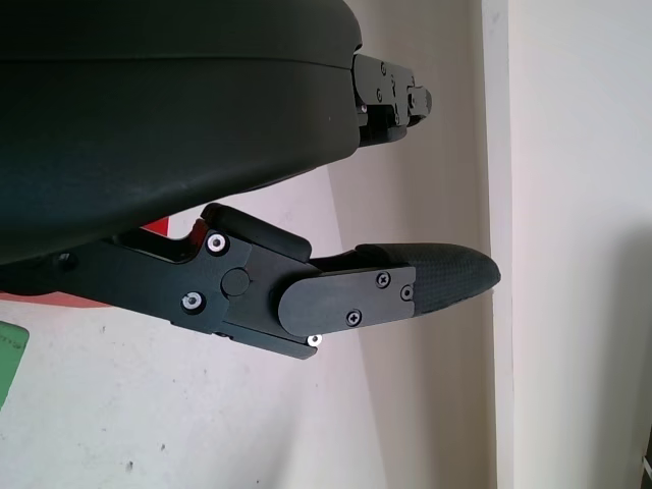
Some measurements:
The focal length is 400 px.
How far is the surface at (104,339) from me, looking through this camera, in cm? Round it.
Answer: 20 cm
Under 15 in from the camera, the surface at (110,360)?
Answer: Yes
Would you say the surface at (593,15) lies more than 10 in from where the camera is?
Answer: Yes
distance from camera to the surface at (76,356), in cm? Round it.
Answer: 18 cm
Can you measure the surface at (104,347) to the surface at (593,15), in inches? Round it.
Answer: 19 in
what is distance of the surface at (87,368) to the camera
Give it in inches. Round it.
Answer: 7 in
